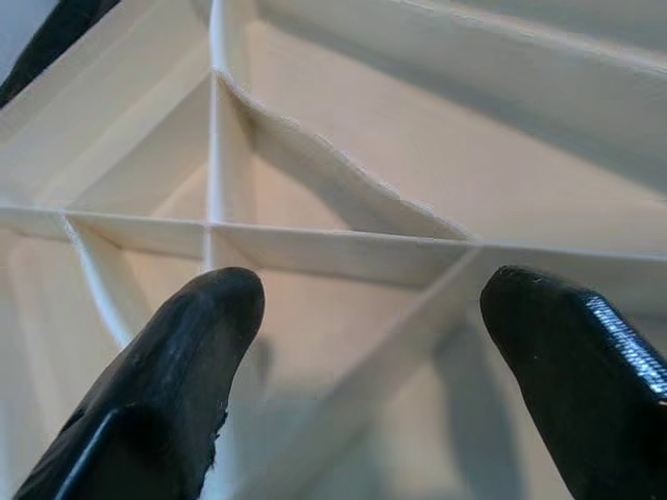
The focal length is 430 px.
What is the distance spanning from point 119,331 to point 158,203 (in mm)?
63

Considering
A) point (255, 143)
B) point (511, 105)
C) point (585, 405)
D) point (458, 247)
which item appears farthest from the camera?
point (255, 143)

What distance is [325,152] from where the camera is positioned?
0.475 ft

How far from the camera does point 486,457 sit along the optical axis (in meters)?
0.102

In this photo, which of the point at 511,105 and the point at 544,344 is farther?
the point at 511,105

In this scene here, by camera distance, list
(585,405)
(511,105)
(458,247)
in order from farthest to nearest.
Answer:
(511,105) > (458,247) > (585,405)

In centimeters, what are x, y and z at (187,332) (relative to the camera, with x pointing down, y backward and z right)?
(1.4, -6.8, -2.4)

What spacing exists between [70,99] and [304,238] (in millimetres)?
169

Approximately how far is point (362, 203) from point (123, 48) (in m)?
0.154

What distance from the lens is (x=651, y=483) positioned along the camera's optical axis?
0.185 ft

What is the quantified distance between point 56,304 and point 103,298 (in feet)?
0.114

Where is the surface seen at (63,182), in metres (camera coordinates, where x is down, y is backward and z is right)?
(-0.031, -0.202, -0.132)

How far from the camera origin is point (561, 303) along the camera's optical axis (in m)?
0.073

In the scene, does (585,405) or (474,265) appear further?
(474,265)

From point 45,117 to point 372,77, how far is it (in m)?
0.173

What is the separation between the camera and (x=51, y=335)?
162mm

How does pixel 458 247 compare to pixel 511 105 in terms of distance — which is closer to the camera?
pixel 458 247

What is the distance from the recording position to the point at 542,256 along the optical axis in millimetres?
102

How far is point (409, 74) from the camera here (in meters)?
0.162

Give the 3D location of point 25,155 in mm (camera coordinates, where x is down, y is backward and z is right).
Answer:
(-47, -215, -160)

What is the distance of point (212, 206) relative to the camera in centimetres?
14.5

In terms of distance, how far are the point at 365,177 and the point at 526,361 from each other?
7.5 cm

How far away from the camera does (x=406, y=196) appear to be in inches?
5.36
